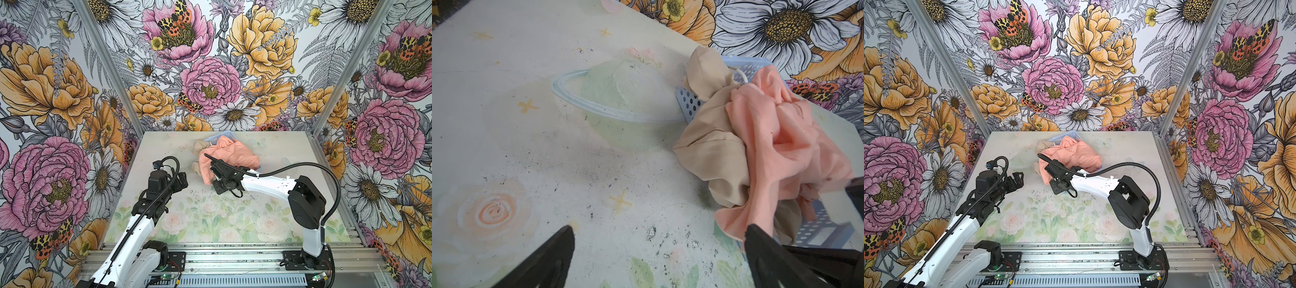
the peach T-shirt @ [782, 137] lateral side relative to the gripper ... right
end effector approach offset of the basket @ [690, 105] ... 27 centimeters
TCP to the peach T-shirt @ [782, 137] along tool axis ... 15 centimeters
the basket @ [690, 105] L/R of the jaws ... right
